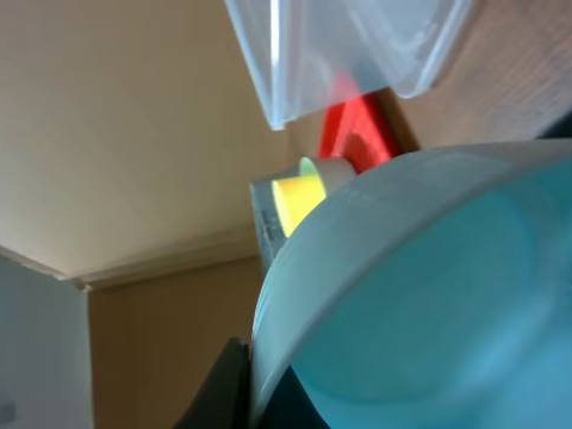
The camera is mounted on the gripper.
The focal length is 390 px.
Pick the nearer of the bowl located at 470,299 and the point at 225,380.
Answer: The point at 225,380.
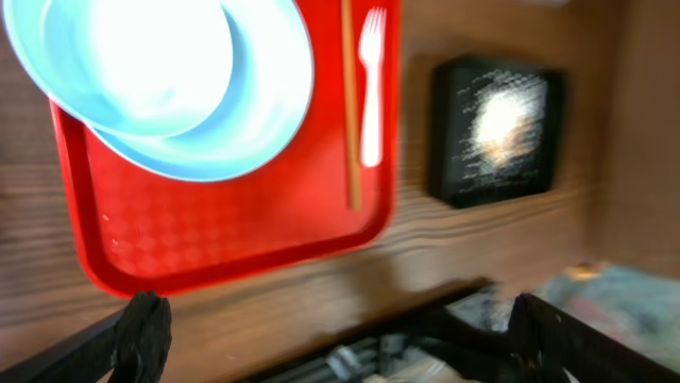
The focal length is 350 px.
Pick the nearer of the bowl located at 149,53 and the table located at 499,255.
Answer: The bowl.
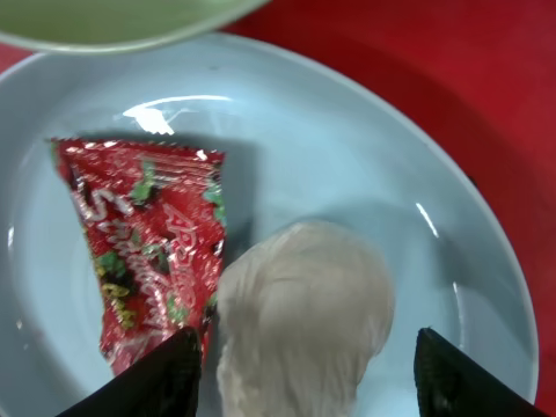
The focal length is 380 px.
Pick the nearer of the wrapper located at 148,249 and the plate located at 450,185.
Answer: The plate.
